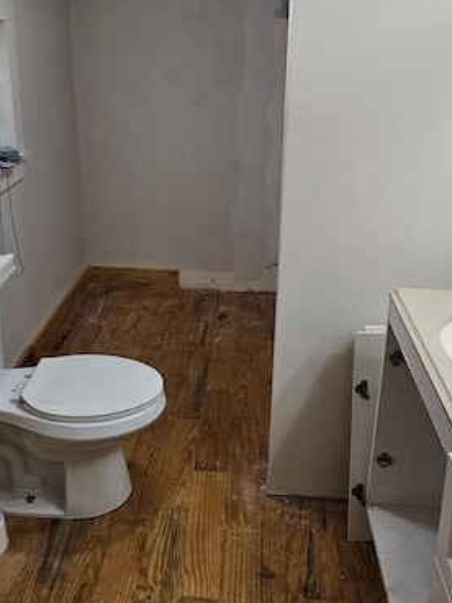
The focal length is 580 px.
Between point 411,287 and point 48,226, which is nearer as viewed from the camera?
point 411,287

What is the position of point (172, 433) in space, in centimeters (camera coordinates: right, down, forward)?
(-22, 50, 244)

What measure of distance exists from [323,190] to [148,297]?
6.49ft

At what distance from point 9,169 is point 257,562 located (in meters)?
1.72

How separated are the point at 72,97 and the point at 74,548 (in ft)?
7.34

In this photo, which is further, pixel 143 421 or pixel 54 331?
pixel 54 331

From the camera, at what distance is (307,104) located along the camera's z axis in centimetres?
158

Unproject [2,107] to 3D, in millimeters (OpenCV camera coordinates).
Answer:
(-958, -849, 2357)

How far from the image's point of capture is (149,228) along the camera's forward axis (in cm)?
347

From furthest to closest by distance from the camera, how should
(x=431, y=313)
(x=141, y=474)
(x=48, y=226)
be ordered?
(x=48, y=226) → (x=141, y=474) → (x=431, y=313)

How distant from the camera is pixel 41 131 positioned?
267cm

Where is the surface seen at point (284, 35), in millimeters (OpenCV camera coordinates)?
(308, -1427, 2865)

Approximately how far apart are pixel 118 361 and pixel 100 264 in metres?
1.60

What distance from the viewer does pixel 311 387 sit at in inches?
78.2

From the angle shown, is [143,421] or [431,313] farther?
[143,421]

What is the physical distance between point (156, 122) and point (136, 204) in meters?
0.51

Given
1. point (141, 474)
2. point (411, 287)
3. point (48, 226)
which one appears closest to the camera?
point (411, 287)

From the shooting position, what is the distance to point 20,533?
78.7 inches

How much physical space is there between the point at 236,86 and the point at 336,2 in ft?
5.41

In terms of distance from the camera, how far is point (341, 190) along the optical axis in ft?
5.52

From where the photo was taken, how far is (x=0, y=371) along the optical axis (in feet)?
6.54

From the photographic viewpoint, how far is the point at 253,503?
2.13m

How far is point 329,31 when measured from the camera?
149cm
